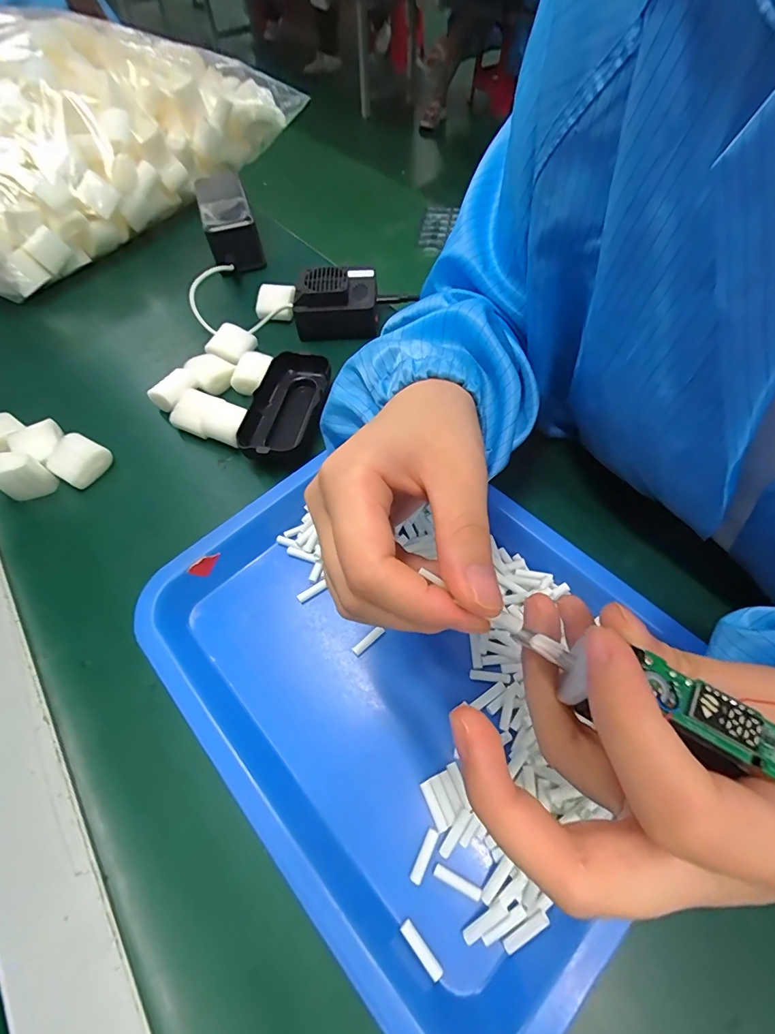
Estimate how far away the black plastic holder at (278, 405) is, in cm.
35.5
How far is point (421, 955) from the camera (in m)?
0.191
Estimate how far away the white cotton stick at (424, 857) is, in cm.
20.6
